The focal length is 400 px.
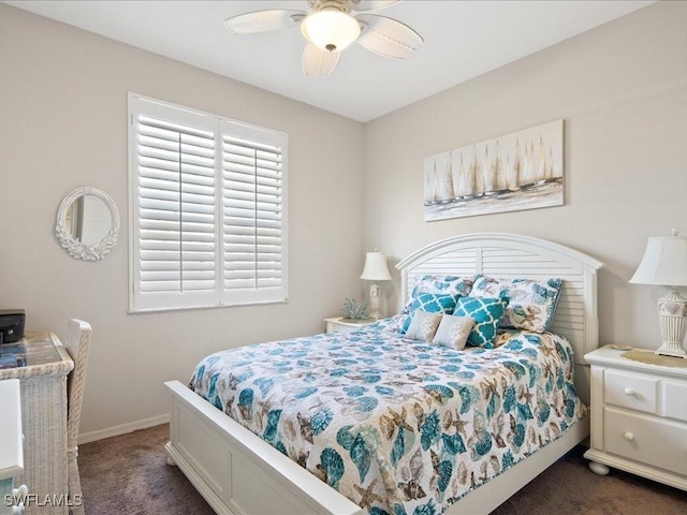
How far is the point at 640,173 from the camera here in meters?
2.55

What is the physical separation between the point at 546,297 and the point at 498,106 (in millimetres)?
1637

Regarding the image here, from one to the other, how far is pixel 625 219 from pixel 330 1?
2255 mm

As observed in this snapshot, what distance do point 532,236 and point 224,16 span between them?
2.67m

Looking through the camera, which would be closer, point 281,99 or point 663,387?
point 663,387

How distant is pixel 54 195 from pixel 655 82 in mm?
3936

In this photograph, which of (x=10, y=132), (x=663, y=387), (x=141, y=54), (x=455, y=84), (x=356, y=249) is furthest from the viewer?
(x=356, y=249)

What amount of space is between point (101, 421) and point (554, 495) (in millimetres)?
2906

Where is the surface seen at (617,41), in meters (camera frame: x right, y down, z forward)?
(1.82, -1.43, 2.64)

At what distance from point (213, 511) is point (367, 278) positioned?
243 cm

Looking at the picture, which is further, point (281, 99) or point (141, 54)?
point (281, 99)

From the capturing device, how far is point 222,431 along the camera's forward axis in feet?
6.06

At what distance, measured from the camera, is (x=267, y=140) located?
12.1ft

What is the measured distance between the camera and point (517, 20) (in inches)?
104

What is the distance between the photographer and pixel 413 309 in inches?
122

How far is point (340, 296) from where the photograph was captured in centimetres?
431

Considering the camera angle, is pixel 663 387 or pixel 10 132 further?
pixel 10 132

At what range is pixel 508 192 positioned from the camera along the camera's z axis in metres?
3.20

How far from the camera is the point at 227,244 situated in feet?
11.2

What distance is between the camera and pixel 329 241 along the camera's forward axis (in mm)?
4195

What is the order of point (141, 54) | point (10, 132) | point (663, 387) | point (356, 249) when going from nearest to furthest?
1. point (663, 387)
2. point (10, 132)
3. point (141, 54)
4. point (356, 249)

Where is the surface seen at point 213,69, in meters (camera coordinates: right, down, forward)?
(-1.08, -1.56, 3.31)

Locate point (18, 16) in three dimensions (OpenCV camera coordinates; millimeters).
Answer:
(-2068, -1535, 2543)
